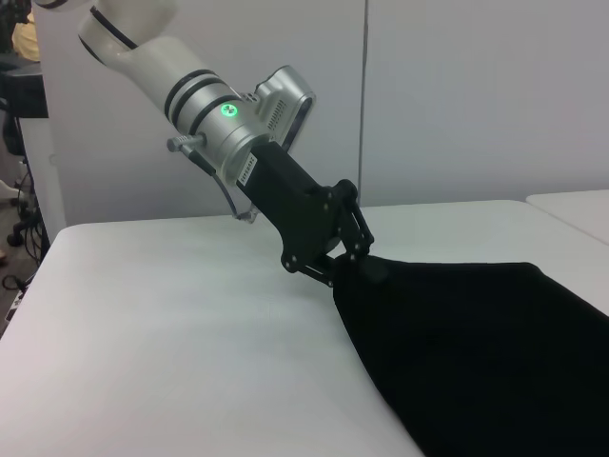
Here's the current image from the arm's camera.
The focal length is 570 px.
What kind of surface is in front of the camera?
It is a smooth, plain white tabletop.
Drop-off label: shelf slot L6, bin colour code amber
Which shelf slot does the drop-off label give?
Slot L6
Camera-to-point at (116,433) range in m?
Roughly 0.335 metres.
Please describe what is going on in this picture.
A pale grey robot arm with a green light and a black gripper reaches down to a piece of black cloth. The cloth is spread over a white surface with a pale panelled wall behind it. Some dark equipment and cables can be seen off to the left.
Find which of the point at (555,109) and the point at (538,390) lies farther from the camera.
The point at (555,109).
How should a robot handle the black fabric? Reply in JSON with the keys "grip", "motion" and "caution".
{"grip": "pinch a fold or edge gently but firmly", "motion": "lift slowly and let the cloth hang", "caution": "avoid snagging or stretching the fabric"}
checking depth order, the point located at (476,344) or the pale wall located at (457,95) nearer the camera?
The point located at (476,344).
